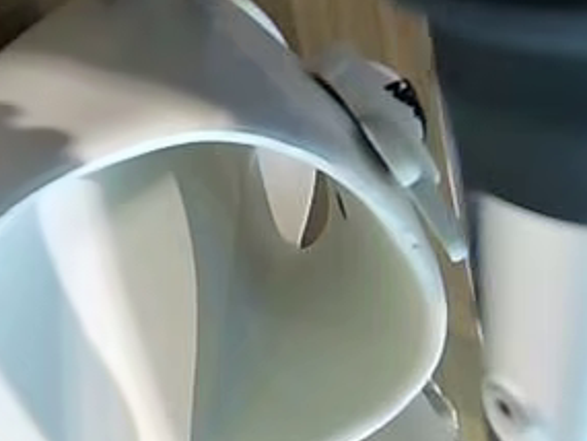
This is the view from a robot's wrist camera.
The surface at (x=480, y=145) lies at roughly 7.8 cm from the camera.
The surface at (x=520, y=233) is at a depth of 8.4 cm.
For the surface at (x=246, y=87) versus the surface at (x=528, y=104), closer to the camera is the surface at (x=528, y=104).
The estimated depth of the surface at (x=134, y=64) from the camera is 12.5 cm.
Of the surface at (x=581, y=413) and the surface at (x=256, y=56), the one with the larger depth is the surface at (x=256, y=56).
